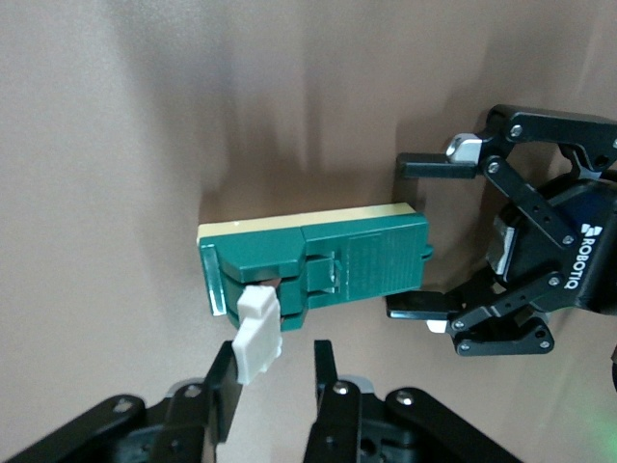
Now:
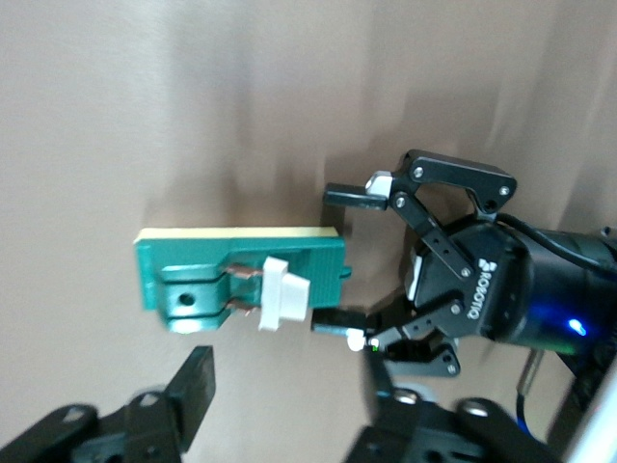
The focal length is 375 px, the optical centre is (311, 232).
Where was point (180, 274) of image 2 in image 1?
[258, 274]
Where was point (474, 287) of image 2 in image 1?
[575, 256]
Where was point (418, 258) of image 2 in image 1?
[510, 228]
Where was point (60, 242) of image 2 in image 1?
[112, 249]
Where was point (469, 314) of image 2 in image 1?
[567, 286]
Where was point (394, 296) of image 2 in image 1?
[471, 271]
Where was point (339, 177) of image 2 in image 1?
[412, 146]
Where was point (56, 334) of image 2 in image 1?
[118, 345]
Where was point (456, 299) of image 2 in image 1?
[554, 270]
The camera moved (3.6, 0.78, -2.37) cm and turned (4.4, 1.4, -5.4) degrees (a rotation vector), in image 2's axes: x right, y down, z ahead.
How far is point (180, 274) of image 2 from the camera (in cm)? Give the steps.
Same point in image 1: (258, 274)
Lens distortion: small
With the camera's turn undone = (258, 274) rotated by (-4.4, -1.4, 5.4) degrees = (243, 298)
Shift in x = 243 - 180 = 63 px
Pixels from centre = 243 - 311 = -68 px
Depth = (focal length * move right - pixels from centre * move ahead) / shift = (375 * 3.6 - (-68) * (-2.37)) / 63 = (1350 - 161.16) / 63 = 1188.84 / 63 = 18.9 cm
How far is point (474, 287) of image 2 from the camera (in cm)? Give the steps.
Same point in image 1: (575, 256)
Lens distortion: small
With the camera's turn undone = (575, 256) rotated by (-4.4, -1.4, 5.4) degrees = (559, 309)
Shift in x = 559 - 474 = 85 px
Pixels from centre = 559 - 311 = 248 px
Depth = (focal length * move right - pixels from centre * move ahead) / shift = (375 * 3.6 - 248 * (-2.37)) / 85 = (1350 - (-587.76)) / 85 = 1937.76 / 85 = 22.8 cm
